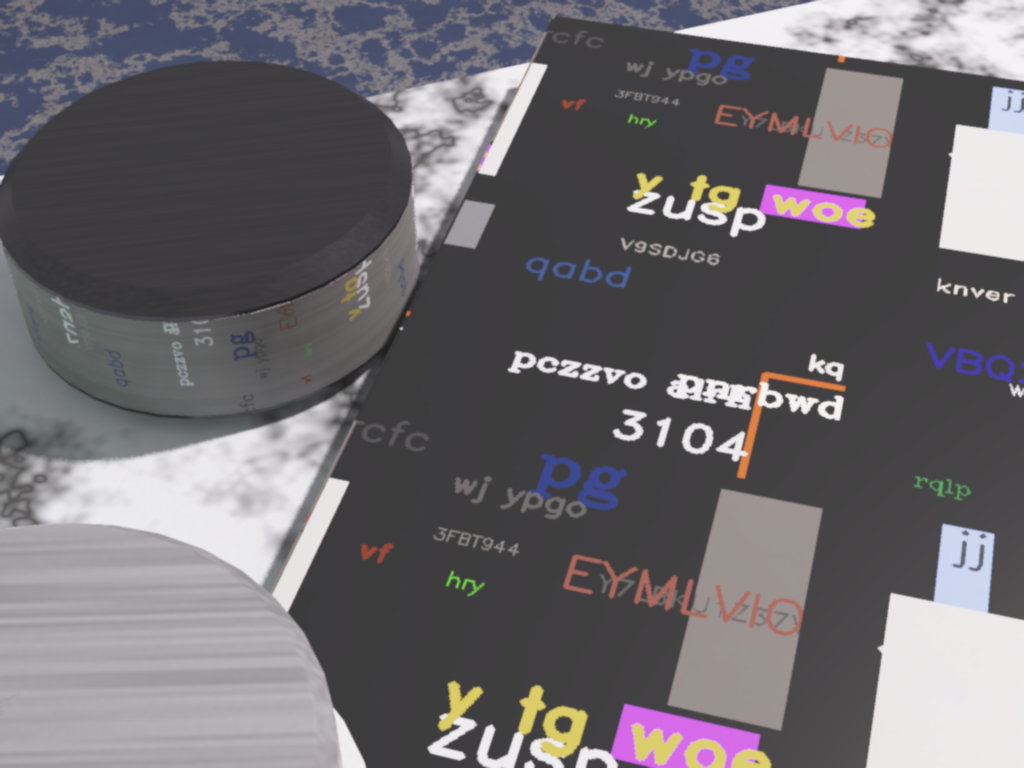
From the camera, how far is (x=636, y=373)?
30.1 centimetres

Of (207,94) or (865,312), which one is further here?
(207,94)

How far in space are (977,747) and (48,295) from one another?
0.611 feet

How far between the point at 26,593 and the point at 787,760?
124mm

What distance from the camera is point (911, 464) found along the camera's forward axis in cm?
28.4

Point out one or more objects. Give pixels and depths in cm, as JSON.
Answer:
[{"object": "can", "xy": [212, 238], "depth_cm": 30.8}]

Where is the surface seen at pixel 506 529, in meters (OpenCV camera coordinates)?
(-0.001, 0.025, 0.274)

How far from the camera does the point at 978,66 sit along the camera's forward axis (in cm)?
41.0

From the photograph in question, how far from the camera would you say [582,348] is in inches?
12.07

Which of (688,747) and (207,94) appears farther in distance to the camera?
(207,94)

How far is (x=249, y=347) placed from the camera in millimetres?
305

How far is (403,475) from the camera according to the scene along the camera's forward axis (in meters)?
0.28

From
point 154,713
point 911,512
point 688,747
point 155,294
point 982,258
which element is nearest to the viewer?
point 154,713

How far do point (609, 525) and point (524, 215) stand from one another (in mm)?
87

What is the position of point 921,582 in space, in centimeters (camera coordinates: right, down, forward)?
(6.8, 3.3, 26.5)

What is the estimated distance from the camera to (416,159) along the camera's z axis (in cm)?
38.4

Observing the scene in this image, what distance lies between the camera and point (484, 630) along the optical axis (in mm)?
259

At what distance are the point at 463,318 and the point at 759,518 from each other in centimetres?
7.4
